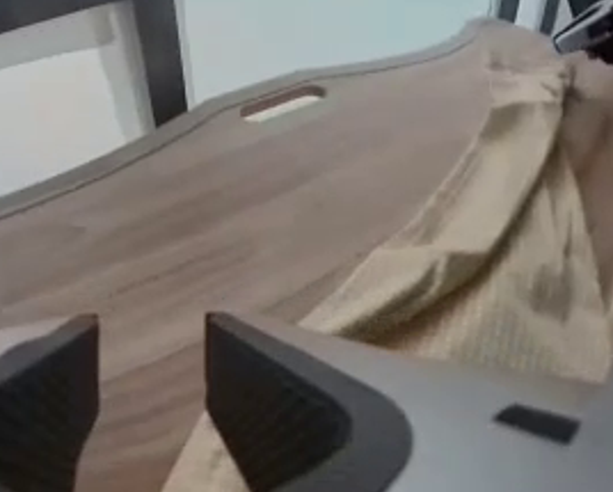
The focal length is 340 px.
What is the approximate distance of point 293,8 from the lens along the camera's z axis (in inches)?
28.65

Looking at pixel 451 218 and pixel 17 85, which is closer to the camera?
pixel 451 218

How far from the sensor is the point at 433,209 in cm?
31.0

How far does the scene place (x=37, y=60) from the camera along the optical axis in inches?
15.63

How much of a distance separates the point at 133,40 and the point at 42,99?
0.699 ft

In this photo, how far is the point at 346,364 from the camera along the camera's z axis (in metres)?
0.084

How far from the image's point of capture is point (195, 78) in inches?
26.90

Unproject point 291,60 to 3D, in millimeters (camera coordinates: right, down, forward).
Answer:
(-10, -471, 833)

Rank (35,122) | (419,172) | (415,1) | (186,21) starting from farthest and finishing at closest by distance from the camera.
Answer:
(415,1) > (186,21) > (35,122) > (419,172)

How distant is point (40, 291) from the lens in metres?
0.200

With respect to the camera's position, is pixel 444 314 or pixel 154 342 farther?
pixel 444 314

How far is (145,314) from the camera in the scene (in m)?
0.212

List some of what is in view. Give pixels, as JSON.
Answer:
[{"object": "pants", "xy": [561, 234]}]

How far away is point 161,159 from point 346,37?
0.830 m

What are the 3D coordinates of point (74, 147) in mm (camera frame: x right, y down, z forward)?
(-455, -184, 559)

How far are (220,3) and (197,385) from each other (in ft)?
2.350

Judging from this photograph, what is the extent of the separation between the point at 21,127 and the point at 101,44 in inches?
9.03

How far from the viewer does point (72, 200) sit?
25.6 cm
